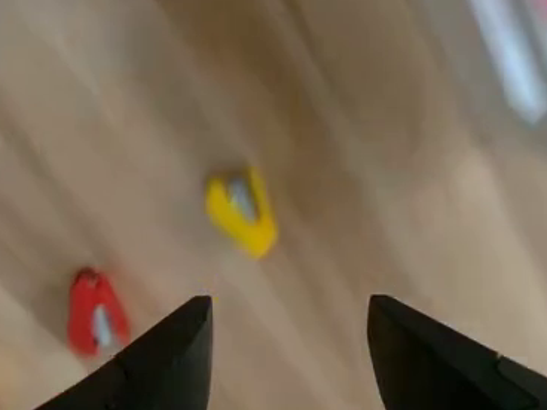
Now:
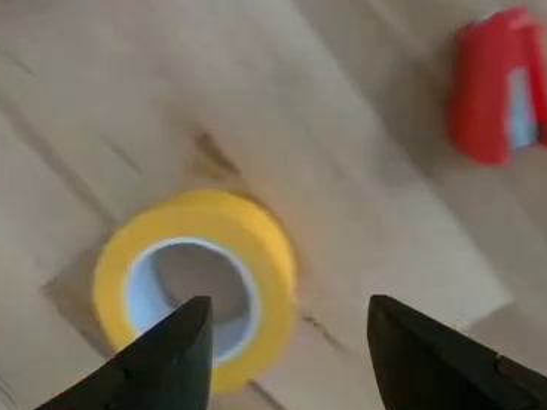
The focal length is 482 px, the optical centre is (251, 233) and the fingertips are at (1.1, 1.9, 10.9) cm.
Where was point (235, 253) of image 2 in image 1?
out of view
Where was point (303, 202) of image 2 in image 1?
out of view
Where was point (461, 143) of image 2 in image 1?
[74, 340]
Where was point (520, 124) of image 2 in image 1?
[105, 333]
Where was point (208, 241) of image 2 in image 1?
out of view
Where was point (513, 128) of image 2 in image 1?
[101, 335]
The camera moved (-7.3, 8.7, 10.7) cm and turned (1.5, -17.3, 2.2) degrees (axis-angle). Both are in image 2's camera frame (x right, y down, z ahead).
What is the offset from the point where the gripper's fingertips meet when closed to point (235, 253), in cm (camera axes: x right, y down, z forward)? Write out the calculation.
In image 1: out of view, so can't triangulate
Estimated depth ≈ 14.5 cm
Right of the camera = (x − centre x) × depth ÷ focal length = (235 − 251) × 14.5 ÷ 482 = -0.5 cm
Down from the camera = (y − centre y) × depth ÷ focal length = (253 − 233) × 14.5 ÷ 482 = 0.6 cm
Offset = (right, down, depth) − fingertips = (-0.5, 0.6, 14.5) − (1.1, 1.9, 10.9) = (-1.6, -1.3, 3.6) cm
Would the fingertips close on that exact spot? no
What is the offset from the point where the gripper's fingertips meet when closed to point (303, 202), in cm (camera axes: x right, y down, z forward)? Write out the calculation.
In image 1: out of view, so can't triangulate
Estimated depth ≈ 16.5 cm
Right of the camera = (x − centre x) × depth ÷ focal length = (303 − 251) × 16.5 ÷ 482 = 1.8 cm
Down from the camera = (y − centre y) × depth ÷ focal length = (202 − 233) × 16.5 ÷ 482 = -1.1 cm
Offset = (right, down, depth) − fingertips = (1.8, -1.1, 16.5) − (1.1, 1.9, 10.9) = (0.7, -3.0, 5.6) cm
Would the fingertips close on that exact spot? no
